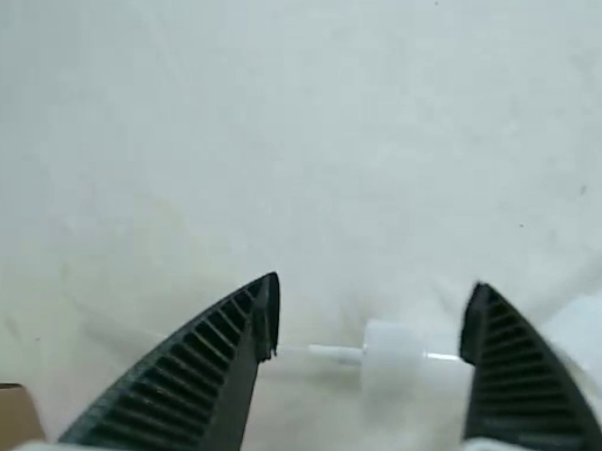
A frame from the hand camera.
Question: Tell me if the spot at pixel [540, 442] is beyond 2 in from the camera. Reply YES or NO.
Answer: YES.

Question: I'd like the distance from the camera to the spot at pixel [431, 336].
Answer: 6.5 in.

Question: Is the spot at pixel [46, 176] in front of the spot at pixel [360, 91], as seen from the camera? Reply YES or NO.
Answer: NO.

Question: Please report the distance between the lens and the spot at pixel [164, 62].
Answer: 8.4 in.

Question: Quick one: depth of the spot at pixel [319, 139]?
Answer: 7.4 in.

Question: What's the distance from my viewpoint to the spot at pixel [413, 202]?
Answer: 6.9 in.

